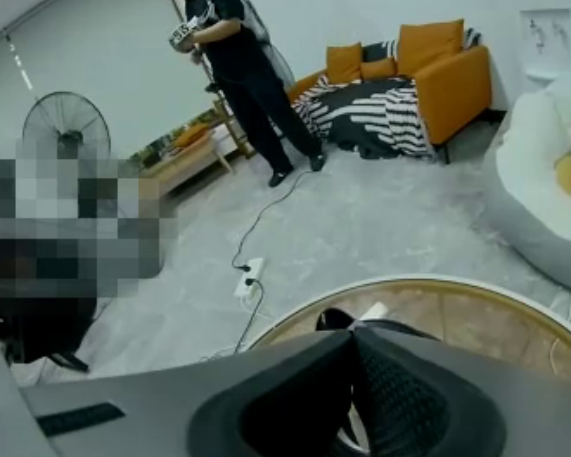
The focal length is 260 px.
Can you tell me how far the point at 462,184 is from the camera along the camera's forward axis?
1.016 m

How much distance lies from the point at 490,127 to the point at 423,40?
698 millimetres

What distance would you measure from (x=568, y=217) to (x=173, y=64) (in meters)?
3.281

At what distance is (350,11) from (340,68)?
0.484 m

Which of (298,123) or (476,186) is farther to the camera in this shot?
(298,123)

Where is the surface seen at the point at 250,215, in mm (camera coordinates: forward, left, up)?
(1768, 235, 83)

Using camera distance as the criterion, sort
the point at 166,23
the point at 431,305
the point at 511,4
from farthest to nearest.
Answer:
the point at 166,23, the point at 511,4, the point at 431,305

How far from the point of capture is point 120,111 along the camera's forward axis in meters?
2.472

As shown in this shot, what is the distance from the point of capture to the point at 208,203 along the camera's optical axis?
2.280m

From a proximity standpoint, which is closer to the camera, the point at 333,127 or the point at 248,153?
the point at 333,127

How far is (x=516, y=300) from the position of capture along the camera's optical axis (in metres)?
0.265

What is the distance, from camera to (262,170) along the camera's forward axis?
7.478 ft

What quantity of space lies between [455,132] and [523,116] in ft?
1.749

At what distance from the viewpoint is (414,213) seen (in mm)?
1055

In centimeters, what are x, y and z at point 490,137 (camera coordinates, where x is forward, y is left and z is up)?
(114.0, -115.7, 51.4)

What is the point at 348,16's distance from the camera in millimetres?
1680

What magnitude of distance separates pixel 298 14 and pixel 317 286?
2.572 meters

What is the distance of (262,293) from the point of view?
3.894ft

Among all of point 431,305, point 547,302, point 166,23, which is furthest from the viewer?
point 166,23

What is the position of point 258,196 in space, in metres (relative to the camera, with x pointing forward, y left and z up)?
(1.928, 0.197, 0.228)

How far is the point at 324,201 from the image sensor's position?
1.473 metres

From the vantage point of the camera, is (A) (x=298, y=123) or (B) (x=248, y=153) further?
(B) (x=248, y=153)

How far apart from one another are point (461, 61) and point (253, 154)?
213.1 centimetres
